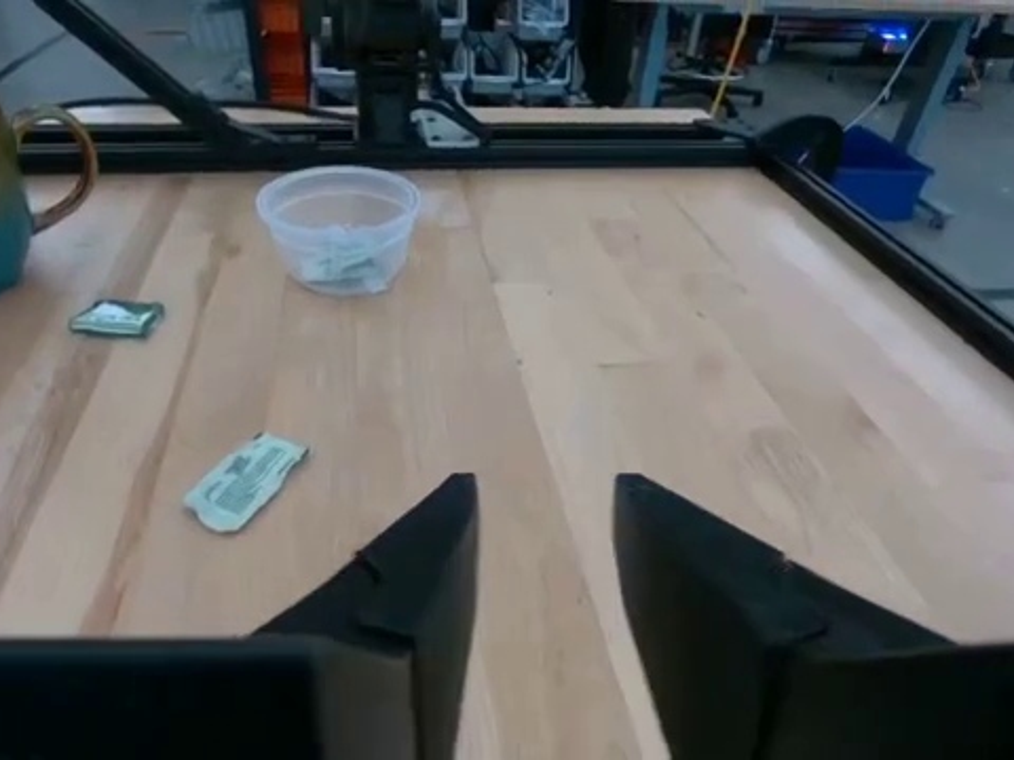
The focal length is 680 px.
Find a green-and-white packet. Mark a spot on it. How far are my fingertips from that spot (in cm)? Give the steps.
Where the fingertips would meet: pixel (541, 497), depth ≈ 10.9 cm
Green-and-white packet: pixel (246, 478), depth ≈ 31.6 cm
Ahead = object depth - fingertip depth = 31.6 - 10.9 = 20.7 cm
Right of the fingertips ≈ -11.7 cm
Down from the fingertips ≈ 2.6 cm
Total distance = √(ahead² + right² + down²) = √(20.7² + (-11.7)² + 2.6²) = 23.9 cm
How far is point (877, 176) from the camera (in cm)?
239.6
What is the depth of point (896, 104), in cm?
319.1
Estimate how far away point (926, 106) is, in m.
2.568
